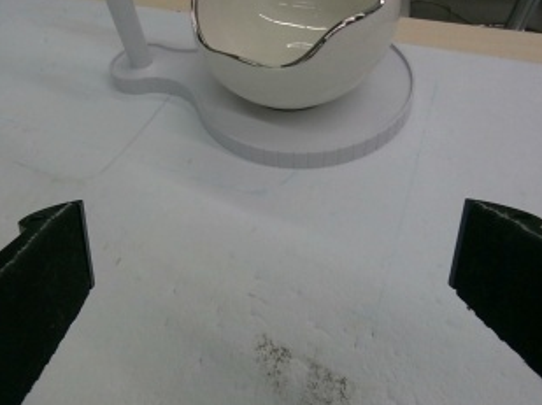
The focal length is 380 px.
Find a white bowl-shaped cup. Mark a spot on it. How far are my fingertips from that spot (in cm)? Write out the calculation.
Where the fingertips would meet: at (259, 221), depth ≈ 11.2 cm
White bowl-shaped cup: at (295, 42), depth ≈ 30.0 cm
Forward = object depth - fingertip depth = 30.0 - 11.2 = 18.8 cm
Right of the fingertips ≈ 4.3 cm
Down from the fingertips ≈ -13.0 cm
Total distance = √(forward² + right² + down²) = √(18.8² + 4.3² + (-13.0)²) = 23.3 cm
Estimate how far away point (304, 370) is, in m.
0.187
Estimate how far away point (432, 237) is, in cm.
22.2
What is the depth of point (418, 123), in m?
0.277
